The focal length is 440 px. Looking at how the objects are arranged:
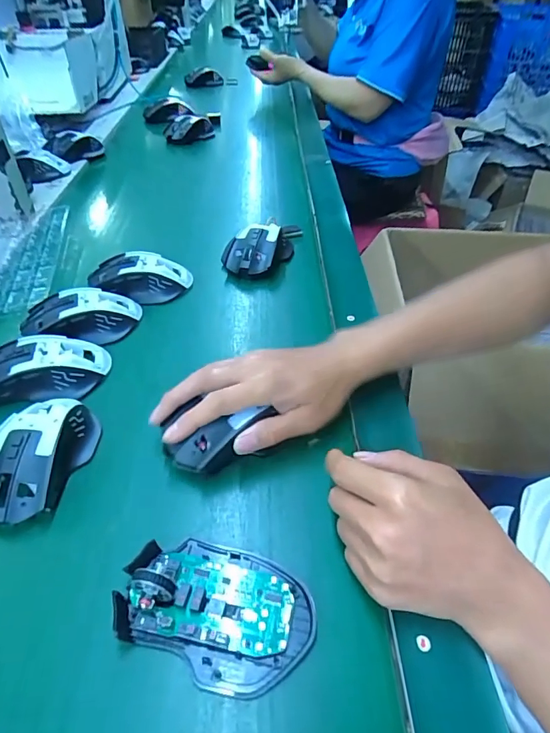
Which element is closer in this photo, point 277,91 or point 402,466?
point 402,466

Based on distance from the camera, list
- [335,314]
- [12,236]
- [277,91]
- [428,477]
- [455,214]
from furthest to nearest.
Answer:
1. [455,214]
2. [277,91]
3. [12,236]
4. [335,314]
5. [428,477]

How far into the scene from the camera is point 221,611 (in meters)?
0.262

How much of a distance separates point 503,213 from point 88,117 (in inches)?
57.25

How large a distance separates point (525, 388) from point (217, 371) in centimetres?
45.5

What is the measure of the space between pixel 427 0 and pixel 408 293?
0.574m

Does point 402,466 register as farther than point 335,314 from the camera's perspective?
No

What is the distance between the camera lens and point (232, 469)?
35.1 cm

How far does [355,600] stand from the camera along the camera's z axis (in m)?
0.305

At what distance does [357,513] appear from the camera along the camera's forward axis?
26.3 centimetres

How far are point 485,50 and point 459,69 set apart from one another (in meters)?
0.167

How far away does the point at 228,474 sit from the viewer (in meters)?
0.350

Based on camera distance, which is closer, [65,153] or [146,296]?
[146,296]

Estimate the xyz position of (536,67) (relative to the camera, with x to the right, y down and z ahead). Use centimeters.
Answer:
(115.7, -132.5, 194.6)

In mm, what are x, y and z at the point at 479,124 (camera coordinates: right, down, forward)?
(840, -993, 1803)

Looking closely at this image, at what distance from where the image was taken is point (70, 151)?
809 millimetres

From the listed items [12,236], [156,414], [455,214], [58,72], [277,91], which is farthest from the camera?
[455,214]

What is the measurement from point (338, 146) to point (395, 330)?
3.366 feet

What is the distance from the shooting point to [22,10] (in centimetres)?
101.9

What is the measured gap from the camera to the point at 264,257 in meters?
0.531

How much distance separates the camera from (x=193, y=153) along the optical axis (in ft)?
3.035

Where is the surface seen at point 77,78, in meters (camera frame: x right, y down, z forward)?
(-0.418, -0.611, 0.930)

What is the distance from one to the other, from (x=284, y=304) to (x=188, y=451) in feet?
0.774
